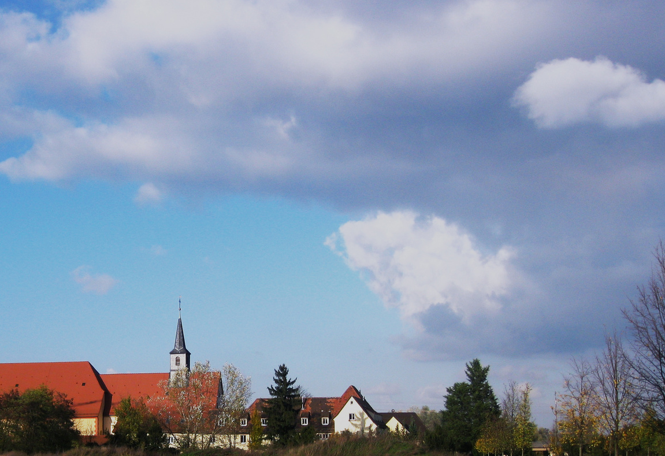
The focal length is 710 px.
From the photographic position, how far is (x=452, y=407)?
8044 centimetres

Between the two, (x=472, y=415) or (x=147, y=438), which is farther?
(x=472, y=415)

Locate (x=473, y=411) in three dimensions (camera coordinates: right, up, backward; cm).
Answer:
(1560, -2035, -7914)

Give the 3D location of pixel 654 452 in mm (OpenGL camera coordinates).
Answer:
(31990, -22358, -71579)

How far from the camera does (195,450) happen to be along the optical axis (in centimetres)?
5297

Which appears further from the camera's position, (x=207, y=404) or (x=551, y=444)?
(x=207, y=404)

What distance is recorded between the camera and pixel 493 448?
58811mm

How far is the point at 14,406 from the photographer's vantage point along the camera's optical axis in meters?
61.9

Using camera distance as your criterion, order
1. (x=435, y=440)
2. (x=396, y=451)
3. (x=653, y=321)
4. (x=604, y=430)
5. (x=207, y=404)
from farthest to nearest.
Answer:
(x=207, y=404) > (x=435, y=440) > (x=396, y=451) > (x=604, y=430) > (x=653, y=321)

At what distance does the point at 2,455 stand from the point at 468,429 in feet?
156

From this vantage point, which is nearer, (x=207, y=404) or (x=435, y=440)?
(x=435, y=440)

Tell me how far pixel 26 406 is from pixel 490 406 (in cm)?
4832

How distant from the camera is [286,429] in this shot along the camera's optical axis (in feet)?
244

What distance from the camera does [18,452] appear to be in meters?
55.0

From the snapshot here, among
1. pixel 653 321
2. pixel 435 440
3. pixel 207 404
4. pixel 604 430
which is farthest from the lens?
pixel 207 404

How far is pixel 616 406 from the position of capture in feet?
108

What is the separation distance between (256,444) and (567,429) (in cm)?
4481

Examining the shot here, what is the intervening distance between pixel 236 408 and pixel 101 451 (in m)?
22.4

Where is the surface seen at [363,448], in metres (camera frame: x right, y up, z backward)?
(2.00, -14.28, -45.96)

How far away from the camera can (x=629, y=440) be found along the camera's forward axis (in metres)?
50.2

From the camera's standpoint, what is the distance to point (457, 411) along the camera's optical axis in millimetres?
80274

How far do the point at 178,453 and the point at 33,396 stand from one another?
16.9 meters

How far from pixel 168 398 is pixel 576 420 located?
49.8 m
